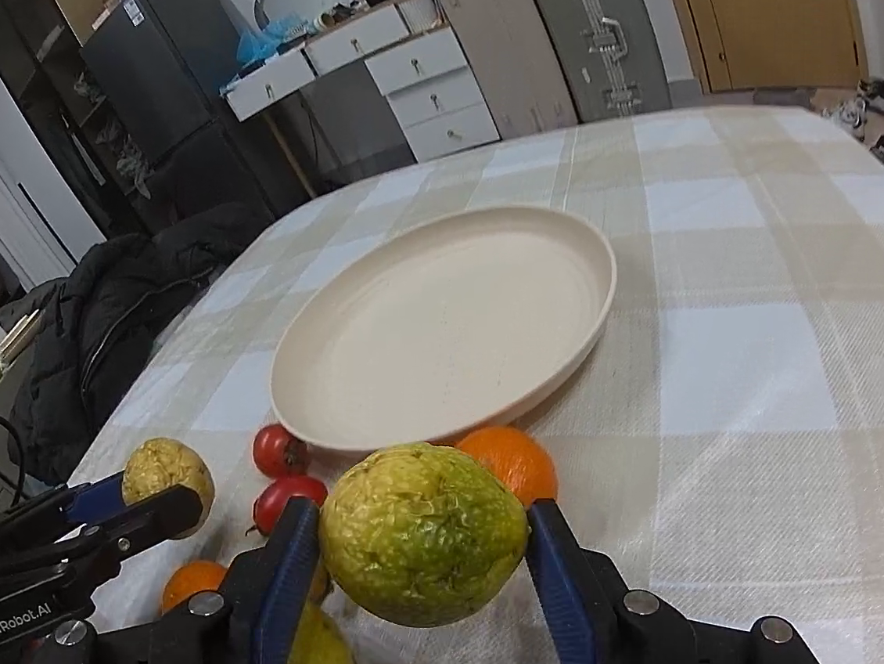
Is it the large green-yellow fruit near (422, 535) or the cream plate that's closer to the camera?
I'd say the large green-yellow fruit.
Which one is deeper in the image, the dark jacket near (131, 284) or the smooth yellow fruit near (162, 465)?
The dark jacket sits farther back.
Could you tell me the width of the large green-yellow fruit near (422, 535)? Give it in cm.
I'd put it at 4.4 cm.
